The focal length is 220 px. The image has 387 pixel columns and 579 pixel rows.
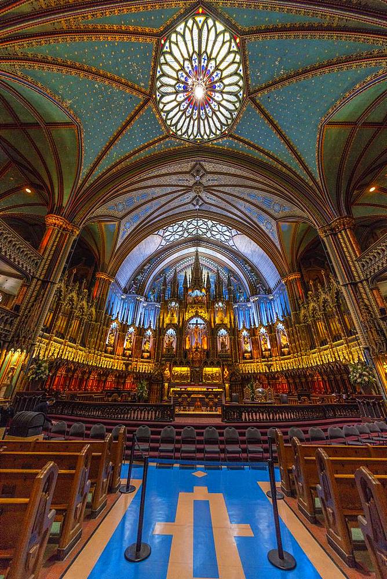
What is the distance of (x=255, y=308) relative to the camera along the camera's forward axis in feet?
79.8

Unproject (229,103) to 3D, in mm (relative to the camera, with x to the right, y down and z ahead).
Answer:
(2275, -11704, 13977)

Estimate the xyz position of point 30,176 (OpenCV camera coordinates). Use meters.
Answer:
(-11.20, -7.74, 15.27)

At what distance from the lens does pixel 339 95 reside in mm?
11328

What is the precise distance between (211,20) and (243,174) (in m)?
8.15

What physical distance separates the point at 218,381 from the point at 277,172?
1758 cm

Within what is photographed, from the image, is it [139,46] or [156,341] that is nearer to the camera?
[139,46]

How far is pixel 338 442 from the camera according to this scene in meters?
6.97

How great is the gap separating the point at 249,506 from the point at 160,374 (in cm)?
1820

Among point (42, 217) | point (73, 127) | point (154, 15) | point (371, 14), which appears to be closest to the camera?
point (371, 14)

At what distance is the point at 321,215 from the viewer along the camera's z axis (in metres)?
14.0

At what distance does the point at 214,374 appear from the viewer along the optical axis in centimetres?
2080

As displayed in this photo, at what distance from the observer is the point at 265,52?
10.9 meters

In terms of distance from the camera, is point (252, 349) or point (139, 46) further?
point (252, 349)

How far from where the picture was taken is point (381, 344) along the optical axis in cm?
990

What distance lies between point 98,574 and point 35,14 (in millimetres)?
13960

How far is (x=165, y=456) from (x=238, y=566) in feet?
14.6

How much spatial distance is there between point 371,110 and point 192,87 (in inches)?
392

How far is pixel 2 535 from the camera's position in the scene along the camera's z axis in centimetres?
193

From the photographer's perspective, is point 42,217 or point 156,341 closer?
point 42,217

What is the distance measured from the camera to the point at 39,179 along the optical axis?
14.7 m

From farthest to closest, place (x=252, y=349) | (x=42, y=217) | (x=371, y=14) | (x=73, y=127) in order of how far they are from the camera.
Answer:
(x=252, y=349)
(x=42, y=217)
(x=73, y=127)
(x=371, y=14)

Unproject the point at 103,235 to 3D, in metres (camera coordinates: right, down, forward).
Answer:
(-8.00, -4.79, 19.88)
